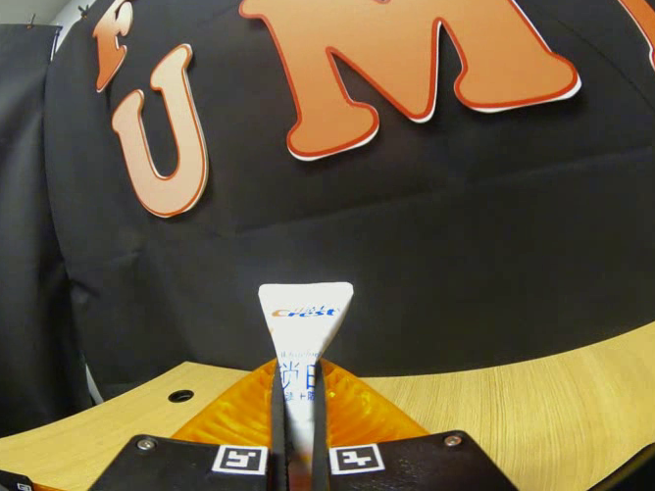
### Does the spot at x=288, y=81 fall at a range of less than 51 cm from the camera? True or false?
True.

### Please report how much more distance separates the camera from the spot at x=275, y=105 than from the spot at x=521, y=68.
12.7 cm.

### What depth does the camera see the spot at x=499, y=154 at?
26.8 cm.

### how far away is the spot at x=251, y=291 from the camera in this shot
46.3 cm.

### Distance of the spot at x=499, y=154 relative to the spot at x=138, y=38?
68.1 cm.

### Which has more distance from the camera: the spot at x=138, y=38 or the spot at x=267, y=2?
The spot at x=138, y=38.

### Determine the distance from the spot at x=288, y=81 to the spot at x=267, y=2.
15.4 cm.

